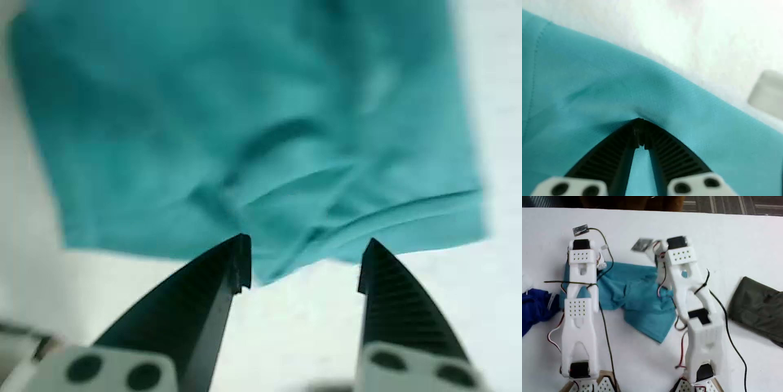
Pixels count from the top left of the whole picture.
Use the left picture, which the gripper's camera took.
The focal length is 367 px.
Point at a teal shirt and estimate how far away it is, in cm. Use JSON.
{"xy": [246, 107], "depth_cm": 15.4}
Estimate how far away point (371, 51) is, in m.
0.141
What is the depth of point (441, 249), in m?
0.189
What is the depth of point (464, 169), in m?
0.168
